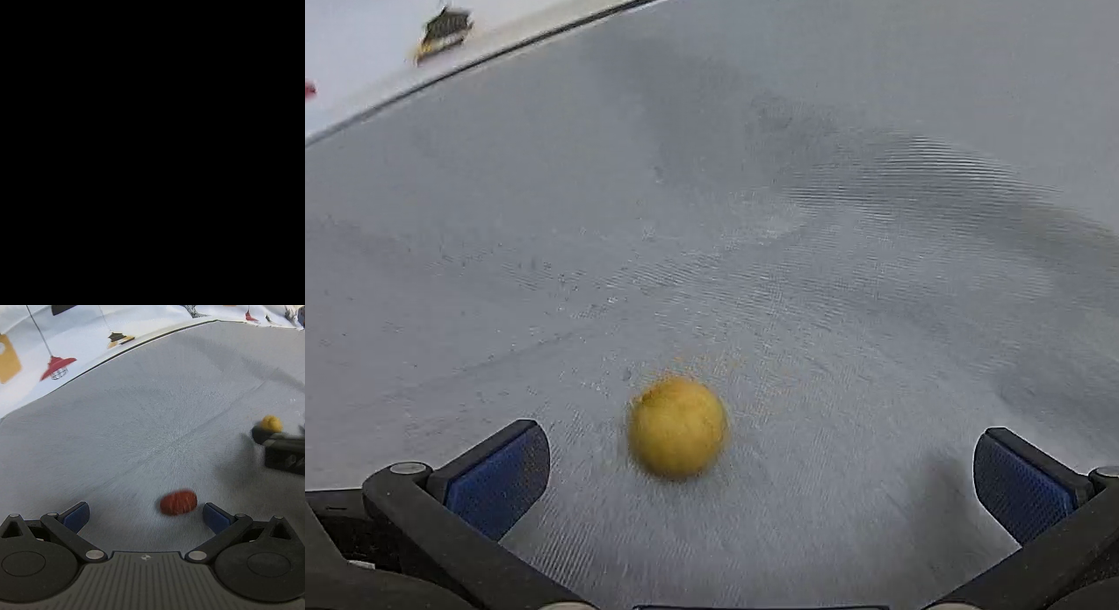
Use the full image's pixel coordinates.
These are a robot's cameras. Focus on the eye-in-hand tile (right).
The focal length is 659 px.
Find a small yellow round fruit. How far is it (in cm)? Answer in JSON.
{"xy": [679, 427], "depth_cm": 15.7}
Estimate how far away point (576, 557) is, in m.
0.145
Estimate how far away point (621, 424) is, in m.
0.173
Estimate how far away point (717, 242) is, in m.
0.217
